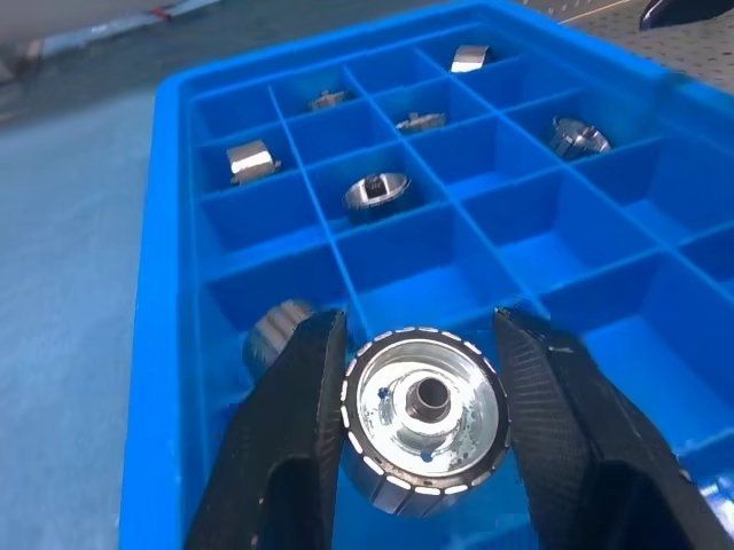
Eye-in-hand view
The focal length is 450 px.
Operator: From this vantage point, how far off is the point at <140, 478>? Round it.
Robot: about 10cm
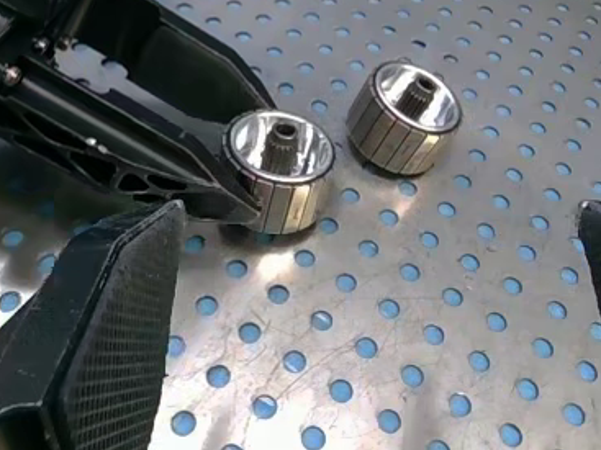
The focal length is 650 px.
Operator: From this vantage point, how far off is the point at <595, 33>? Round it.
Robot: about 30cm
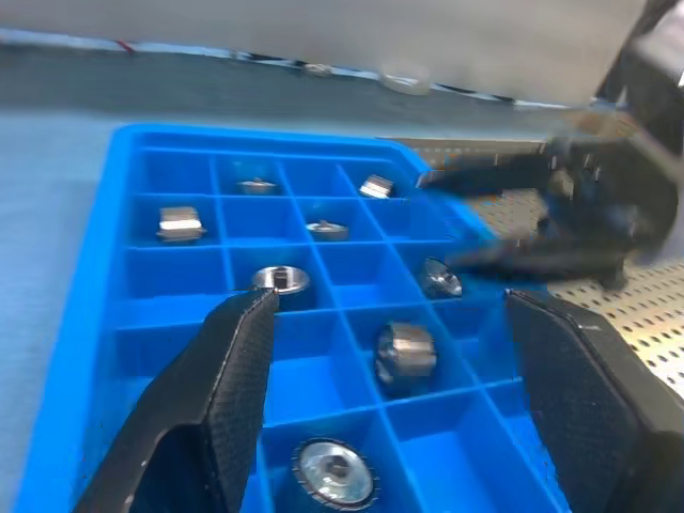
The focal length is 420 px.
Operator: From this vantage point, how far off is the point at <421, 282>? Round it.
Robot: about 27cm
